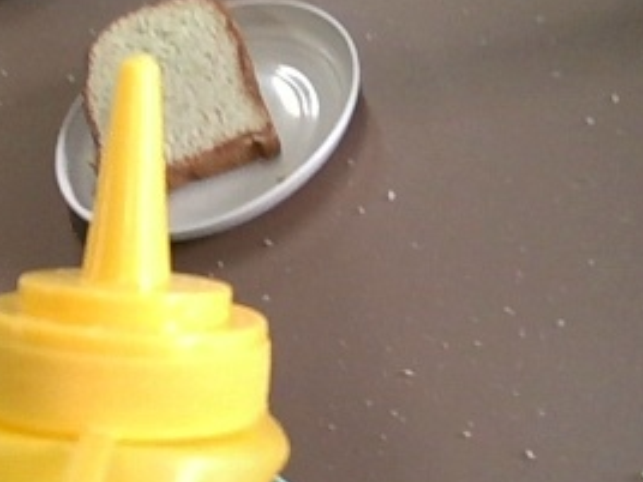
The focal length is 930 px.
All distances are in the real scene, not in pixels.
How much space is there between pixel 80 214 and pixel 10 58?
0.817 feet

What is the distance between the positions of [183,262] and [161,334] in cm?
42.2

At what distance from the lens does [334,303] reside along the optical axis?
48.3 cm

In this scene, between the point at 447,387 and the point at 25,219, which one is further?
the point at 25,219

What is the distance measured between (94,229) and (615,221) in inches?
15.04

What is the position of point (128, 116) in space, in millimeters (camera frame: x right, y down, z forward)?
(-28, -18, 132)

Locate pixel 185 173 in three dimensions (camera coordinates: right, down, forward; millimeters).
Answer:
(-82, -40, 555)

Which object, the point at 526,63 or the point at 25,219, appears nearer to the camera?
the point at 526,63

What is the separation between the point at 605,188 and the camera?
48.3cm

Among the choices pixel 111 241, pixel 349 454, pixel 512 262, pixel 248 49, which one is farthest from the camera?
pixel 248 49

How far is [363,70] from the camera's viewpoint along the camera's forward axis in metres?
0.589

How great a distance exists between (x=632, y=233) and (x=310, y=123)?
7.58 inches

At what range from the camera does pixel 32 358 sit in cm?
10.7

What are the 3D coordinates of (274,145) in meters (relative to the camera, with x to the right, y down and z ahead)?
(-0.029, -0.055, 0.549)

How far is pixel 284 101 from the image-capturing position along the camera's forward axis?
0.583m

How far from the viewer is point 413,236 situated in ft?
1.629

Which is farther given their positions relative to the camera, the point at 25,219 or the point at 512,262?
the point at 25,219

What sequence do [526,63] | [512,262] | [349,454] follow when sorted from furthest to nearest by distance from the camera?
[526,63] > [512,262] > [349,454]

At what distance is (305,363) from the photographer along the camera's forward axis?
463 millimetres

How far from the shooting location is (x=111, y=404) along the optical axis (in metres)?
0.106

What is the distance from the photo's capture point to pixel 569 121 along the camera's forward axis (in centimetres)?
51.9

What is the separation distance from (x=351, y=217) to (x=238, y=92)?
113 millimetres

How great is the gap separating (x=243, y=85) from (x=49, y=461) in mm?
481
